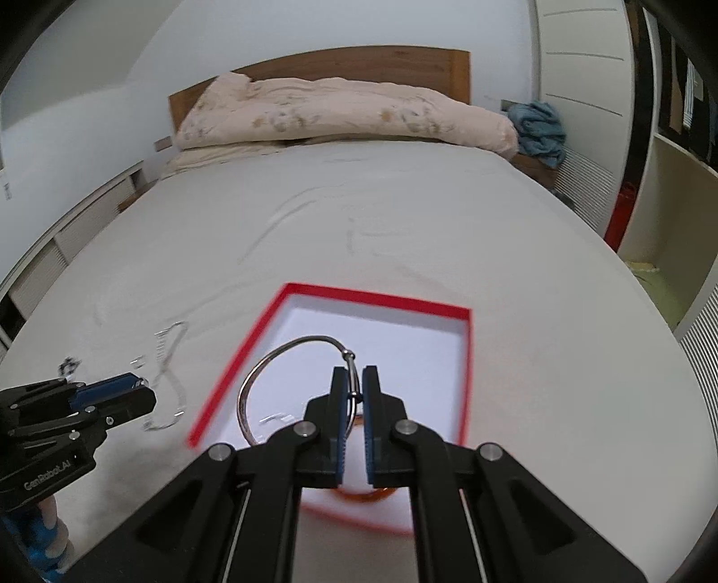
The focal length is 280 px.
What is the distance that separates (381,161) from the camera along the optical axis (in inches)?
30.79

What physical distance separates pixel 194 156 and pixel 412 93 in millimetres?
1097

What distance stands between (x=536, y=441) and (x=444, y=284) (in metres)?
0.221

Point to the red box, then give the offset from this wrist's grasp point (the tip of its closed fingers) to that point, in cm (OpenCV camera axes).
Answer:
(382, 298), offset (2.6, -4.0, 14.8)

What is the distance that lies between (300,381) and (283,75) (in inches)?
63.44

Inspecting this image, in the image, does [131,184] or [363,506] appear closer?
[363,506]

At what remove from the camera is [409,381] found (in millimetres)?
241

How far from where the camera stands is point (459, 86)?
1096mm

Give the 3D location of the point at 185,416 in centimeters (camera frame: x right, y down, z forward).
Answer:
(-17.3, 11.7, 22.4)

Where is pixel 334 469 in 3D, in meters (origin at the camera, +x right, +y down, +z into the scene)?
(-0.006, 0.045, 0.064)

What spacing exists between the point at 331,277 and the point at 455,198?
0.360 meters

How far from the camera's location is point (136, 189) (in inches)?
57.30

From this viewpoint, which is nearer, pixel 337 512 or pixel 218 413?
pixel 337 512

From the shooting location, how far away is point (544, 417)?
19.7 cm

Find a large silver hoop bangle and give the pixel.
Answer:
(269,363)

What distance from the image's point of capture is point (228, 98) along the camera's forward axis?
1047mm

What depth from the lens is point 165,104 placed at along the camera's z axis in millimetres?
1138

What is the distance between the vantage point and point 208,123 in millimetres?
1004

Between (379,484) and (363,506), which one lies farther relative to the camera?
(363,506)
